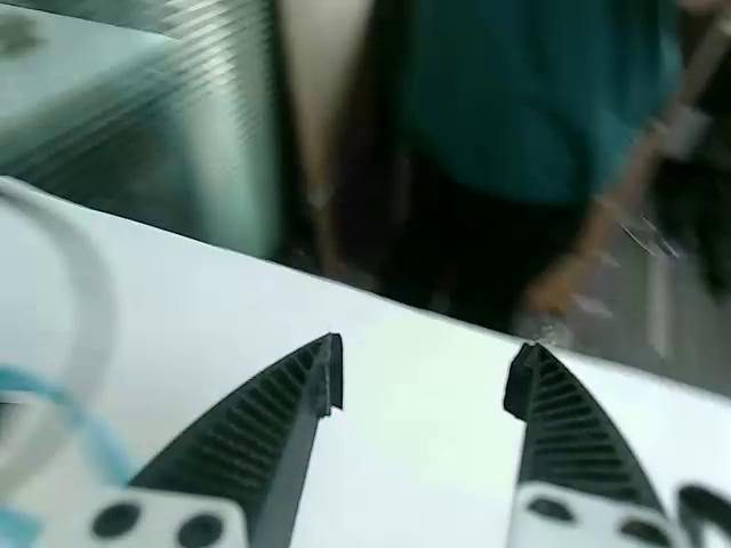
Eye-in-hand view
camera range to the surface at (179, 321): 47.8cm.
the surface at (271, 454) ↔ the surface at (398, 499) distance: 31.4cm.
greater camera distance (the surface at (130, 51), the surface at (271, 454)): The surface at (130, 51).
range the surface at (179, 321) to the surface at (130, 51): 52.2cm.
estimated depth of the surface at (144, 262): 52.8cm.
